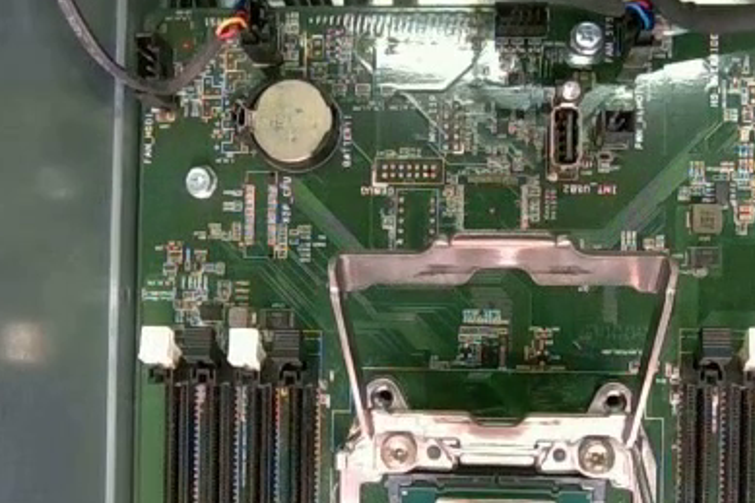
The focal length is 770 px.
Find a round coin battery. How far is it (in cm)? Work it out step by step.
Pixel: (294, 123)
Edges: (295, 78), (295, 171)
Span in the image = 171 − 78 = 93 px
Physical span ≈ 2.2 cm
Distance = focal length × physical span ÷ span in the image = 770 × 2.2 ÷ 93 = 18.2 cm
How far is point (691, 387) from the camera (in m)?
0.18
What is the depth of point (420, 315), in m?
0.19
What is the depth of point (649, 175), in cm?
18.5
